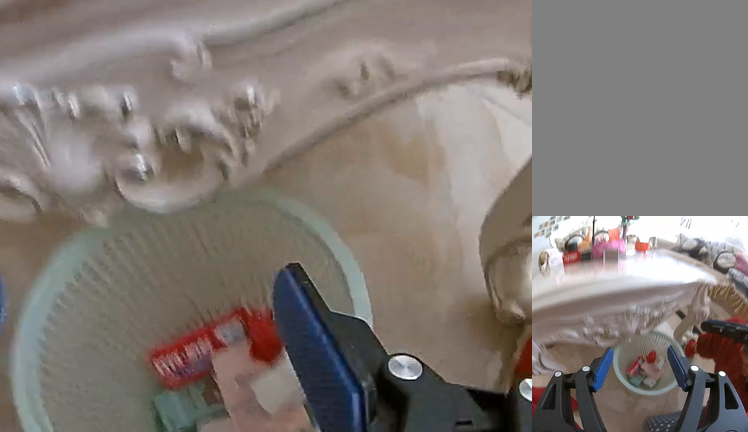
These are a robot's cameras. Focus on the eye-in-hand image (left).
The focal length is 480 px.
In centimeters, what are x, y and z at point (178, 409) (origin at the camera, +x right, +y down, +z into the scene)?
(-7.9, 19.8, 45.9)

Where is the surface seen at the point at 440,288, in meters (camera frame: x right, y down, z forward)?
(0.203, 0.086, 0.525)

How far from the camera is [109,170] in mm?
280

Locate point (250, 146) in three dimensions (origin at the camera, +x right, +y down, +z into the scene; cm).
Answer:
(-0.9, -4.0, 27.9)

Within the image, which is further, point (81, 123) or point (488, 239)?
point (488, 239)

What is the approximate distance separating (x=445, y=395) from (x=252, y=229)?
1.055 ft

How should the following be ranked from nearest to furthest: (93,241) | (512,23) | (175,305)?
(512,23), (93,241), (175,305)

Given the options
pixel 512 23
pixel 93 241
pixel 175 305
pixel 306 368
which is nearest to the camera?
pixel 306 368

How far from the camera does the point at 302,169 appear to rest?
64.4cm

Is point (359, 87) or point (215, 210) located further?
point (215, 210)

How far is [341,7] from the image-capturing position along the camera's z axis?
0.21 metres

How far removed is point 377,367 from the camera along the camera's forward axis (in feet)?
0.30

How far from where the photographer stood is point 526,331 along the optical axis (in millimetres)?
445

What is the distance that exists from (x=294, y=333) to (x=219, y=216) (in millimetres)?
291

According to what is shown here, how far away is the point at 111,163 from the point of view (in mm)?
277

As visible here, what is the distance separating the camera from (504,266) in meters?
0.43

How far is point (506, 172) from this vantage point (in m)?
0.59

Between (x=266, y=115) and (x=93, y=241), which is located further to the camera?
(x=93, y=241)

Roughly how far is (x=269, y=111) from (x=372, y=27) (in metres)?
0.07

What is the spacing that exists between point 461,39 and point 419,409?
8.59 inches

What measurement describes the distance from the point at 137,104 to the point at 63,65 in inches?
1.81

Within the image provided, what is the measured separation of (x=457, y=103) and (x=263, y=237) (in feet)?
1.39

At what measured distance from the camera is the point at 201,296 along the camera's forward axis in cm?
48.1
